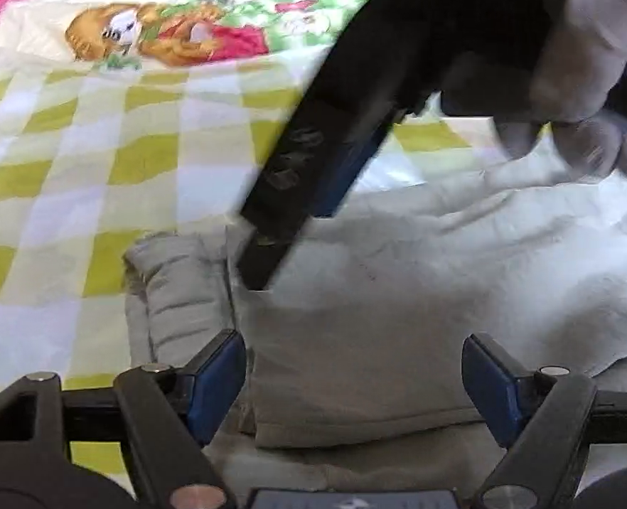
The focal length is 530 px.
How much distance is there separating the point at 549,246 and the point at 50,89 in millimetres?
495

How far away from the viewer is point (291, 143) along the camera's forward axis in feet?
0.518

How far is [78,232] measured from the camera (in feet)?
1.015

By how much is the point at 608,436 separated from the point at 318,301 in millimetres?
152

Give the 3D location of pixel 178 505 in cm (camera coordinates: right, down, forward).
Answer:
(-1.8, 3.2, 6.1)

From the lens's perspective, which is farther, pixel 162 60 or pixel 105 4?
pixel 105 4

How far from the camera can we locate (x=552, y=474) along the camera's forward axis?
0.209 ft

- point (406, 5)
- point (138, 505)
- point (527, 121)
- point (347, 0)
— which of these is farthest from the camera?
point (347, 0)

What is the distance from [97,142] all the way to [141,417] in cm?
36.5

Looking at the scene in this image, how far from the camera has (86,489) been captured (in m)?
0.061

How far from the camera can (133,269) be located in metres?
0.263

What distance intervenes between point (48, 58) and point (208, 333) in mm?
650

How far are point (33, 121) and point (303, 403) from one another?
1.348 feet

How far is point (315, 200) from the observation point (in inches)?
6.76

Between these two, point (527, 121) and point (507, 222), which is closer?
point (527, 121)

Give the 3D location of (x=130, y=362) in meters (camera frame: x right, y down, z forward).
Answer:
(-0.084, 0.050, 0.229)

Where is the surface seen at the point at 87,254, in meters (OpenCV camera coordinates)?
(-0.133, 0.001, 0.292)

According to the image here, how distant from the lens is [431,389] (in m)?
0.188

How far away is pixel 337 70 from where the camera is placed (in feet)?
0.471

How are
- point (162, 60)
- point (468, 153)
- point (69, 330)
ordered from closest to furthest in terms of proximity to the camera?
point (69, 330) → point (468, 153) → point (162, 60)

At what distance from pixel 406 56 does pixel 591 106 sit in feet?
0.198

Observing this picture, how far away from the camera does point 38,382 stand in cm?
9.1

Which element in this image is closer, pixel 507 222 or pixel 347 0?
pixel 507 222
